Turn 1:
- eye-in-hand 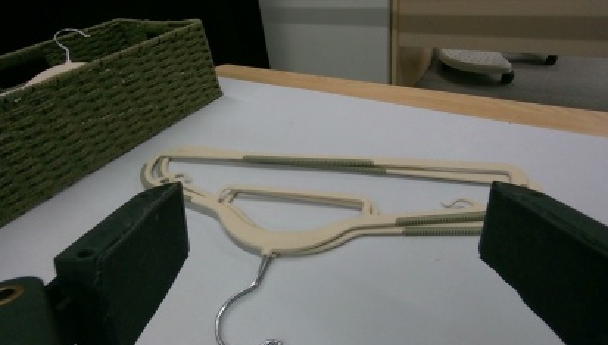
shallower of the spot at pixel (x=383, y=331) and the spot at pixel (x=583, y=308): The spot at pixel (x=583, y=308)
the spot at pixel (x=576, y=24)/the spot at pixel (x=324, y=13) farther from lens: The spot at pixel (x=324, y=13)
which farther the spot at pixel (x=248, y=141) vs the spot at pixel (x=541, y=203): The spot at pixel (x=248, y=141)
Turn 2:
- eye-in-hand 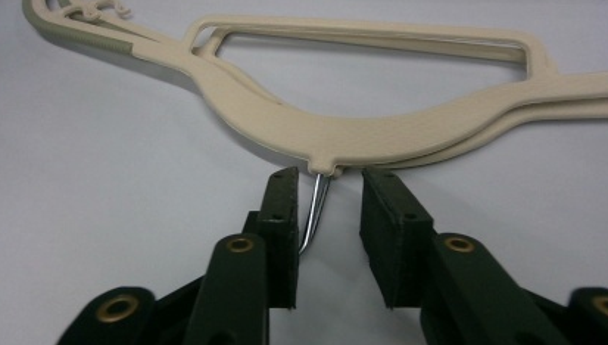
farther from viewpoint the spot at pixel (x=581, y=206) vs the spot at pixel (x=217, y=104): The spot at pixel (x=217, y=104)
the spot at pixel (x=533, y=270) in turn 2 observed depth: 9.7 centimetres
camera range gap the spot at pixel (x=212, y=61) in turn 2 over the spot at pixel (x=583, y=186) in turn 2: 4.5 centimetres
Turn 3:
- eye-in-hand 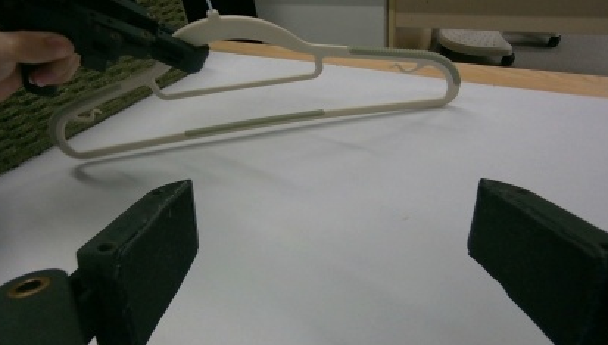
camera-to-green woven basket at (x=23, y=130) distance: 36.1 centimetres
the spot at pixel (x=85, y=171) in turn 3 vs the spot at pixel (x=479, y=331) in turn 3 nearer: The spot at pixel (x=479, y=331) in turn 3
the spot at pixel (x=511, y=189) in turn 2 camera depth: 10.9 centimetres
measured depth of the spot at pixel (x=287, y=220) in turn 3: 24.4 centimetres
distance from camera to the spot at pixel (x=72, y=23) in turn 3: 20.5 centimetres
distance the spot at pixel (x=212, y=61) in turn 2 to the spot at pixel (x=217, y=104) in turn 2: 3.1 centimetres
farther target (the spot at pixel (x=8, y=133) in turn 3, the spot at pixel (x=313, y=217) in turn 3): The spot at pixel (x=8, y=133) in turn 3
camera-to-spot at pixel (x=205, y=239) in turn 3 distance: 24.2 centimetres
